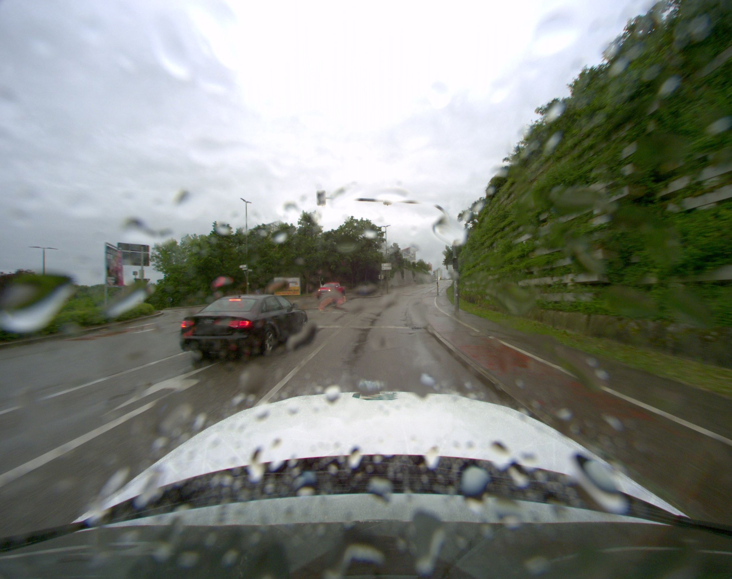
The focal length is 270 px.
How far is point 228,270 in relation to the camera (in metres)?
37.9

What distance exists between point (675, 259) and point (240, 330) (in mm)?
8943

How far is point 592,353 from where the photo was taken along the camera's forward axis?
561 cm

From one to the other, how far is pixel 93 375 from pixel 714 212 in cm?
1247

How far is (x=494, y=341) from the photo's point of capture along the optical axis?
699cm

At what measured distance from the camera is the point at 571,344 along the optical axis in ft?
21.1

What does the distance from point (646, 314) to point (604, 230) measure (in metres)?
2.76

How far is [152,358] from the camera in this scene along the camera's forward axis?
6.24 meters

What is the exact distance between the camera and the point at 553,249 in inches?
391

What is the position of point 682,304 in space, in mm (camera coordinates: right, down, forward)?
(5918, 316, 5208)

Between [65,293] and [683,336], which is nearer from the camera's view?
[683,336]

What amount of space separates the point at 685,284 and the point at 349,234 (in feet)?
158

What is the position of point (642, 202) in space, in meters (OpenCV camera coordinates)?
(7.57, -2.36, 7.64)

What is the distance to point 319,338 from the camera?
8.43 metres

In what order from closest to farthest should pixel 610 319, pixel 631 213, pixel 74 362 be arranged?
1. pixel 74 362
2. pixel 610 319
3. pixel 631 213

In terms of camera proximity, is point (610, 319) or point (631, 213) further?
point (631, 213)

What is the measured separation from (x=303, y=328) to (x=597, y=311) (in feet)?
27.9

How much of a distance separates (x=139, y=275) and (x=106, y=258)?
5.23 m

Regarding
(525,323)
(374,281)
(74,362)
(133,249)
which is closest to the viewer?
(74,362)

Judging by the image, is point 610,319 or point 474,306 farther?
point 474,306

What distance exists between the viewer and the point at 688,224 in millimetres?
5834

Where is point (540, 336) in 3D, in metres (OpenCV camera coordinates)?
(4.67, 1.31, 7.55)

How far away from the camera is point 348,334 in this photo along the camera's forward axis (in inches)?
362
